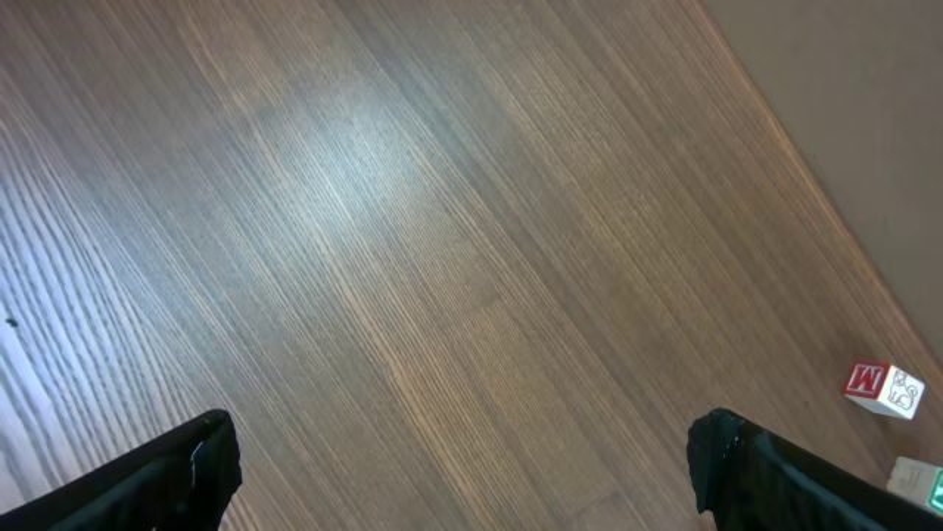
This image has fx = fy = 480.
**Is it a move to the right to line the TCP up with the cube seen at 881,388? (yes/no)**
Yes

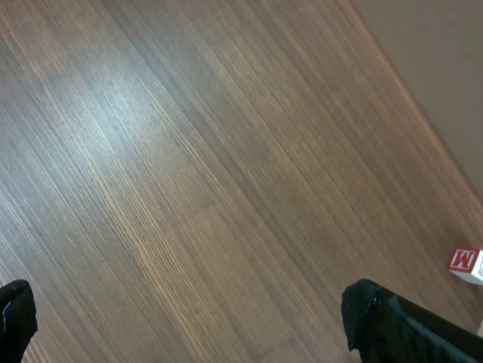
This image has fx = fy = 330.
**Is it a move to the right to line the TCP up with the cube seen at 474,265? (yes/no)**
Yes

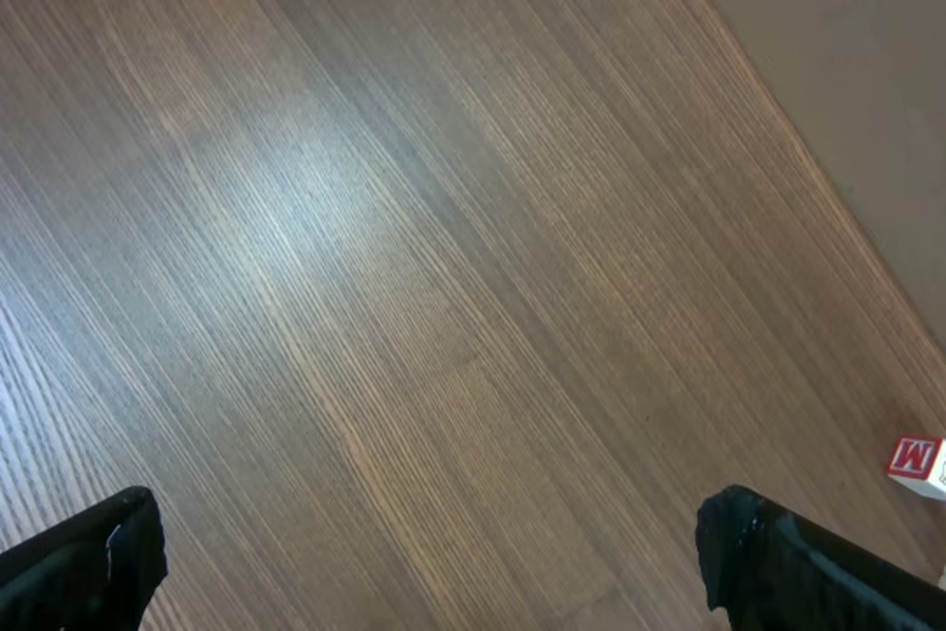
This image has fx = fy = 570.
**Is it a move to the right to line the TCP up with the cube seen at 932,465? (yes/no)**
Yes

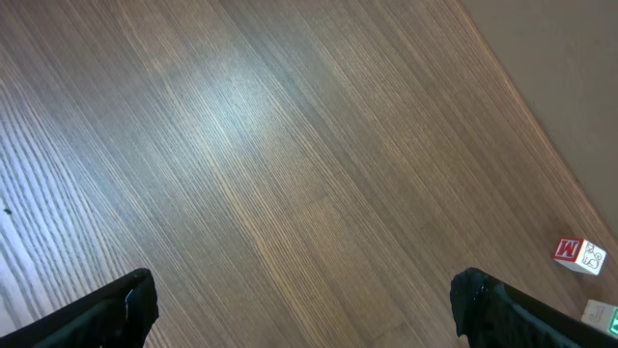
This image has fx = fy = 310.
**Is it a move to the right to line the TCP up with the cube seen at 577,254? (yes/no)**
Yes

